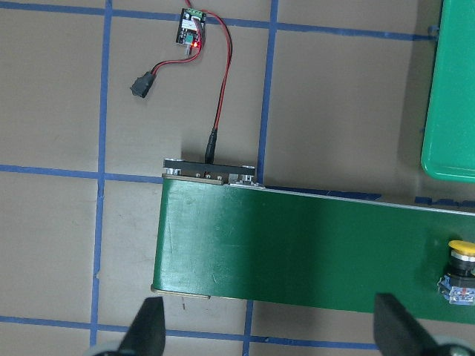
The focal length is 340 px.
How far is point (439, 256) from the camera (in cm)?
45.8
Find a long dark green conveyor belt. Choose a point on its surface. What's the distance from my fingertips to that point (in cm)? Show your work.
Where the fingertips would meet: pixel (266, 302), depth ~ 16.0 cm
Long dark green conveyor belt: pixel (234, 242), depth ~ 45.3 cm
Ahead = object depth - fingertip depth = 45.3 - 16.0 = 29.3 cm
Right of the fingertips ~ -1.9 cm
Down from the fingertips ~ 2.6 cm
Straight-line distance = sqrt(ahead**2 + right**2 + down**2) = sqrt(29.3**2 + (-1.9)**2 + 2.6**2) = 29.5 cm
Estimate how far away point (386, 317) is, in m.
0.13
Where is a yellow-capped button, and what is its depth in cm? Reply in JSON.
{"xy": [462, 248], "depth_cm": 44.5}
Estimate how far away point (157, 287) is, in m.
0.46
